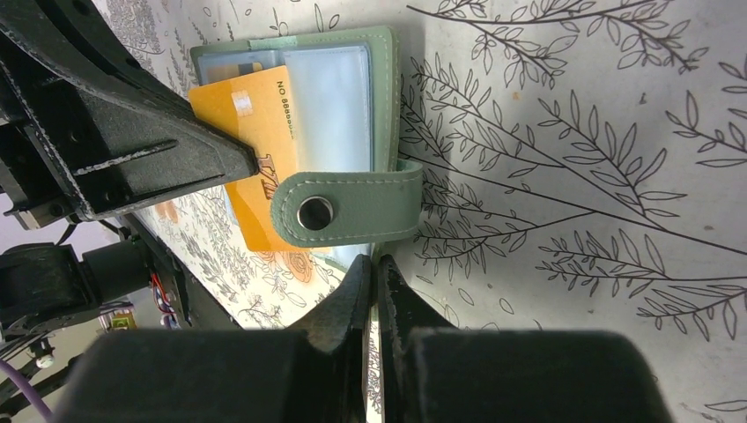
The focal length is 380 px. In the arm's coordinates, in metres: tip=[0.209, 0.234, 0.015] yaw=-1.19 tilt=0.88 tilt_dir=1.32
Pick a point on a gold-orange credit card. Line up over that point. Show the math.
Gold-orange credit card: pixel (245, 103)
Where the gripper would land: (395, 252)
Offset right in the image ≈ -0.072 m
Offset up in the image ≈ 0.056 m
Image right, in the arm's axes = (cos(yaw), sin(yaw)) = (cos(-1.19), sin(-1.19)) = (0.372, -0.928)
Image up, in the arm's axes = (-sin(yaw), cos(yaw)) = (0.928, 0.372)
Move = offset right * image right + offset up * image up = -0.072 * (0.372, -0.928) + 0.056 * (0.928, 0.372) = (0.025, 0.088) m
Goal = tip + move = (0.209, 0.234) + (0.025, 0.088) = (0.234, 0.322) m
Distance to move = sqrt(0.025^2 + 0.088^2) = 0.091 m
Lined up before moving (within 0.02 m)? 0.091 >= 0.02, so no
